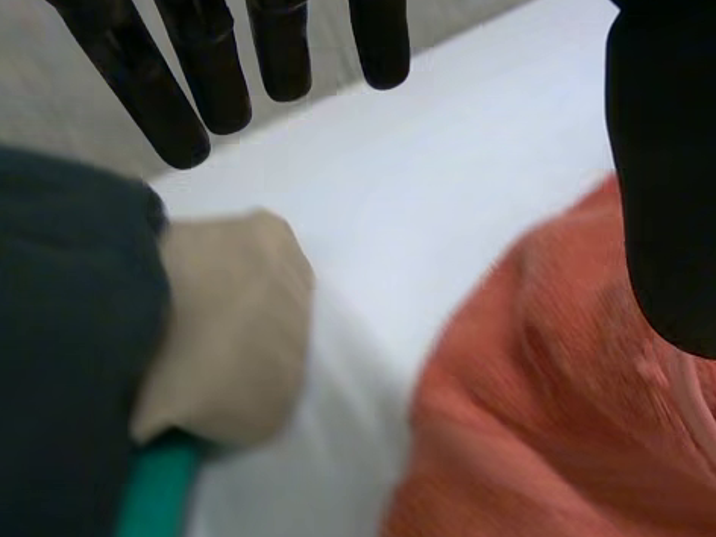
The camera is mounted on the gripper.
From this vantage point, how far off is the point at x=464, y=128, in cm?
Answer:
47.0 centimetres
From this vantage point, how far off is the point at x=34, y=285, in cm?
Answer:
27.2 centimetres
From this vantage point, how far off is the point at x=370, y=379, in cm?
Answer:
27.6 centimetres
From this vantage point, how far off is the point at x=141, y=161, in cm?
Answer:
62.4 centimetres
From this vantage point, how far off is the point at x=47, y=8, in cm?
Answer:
53.6 centimetres
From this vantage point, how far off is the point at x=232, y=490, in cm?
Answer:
25.6 centimetres
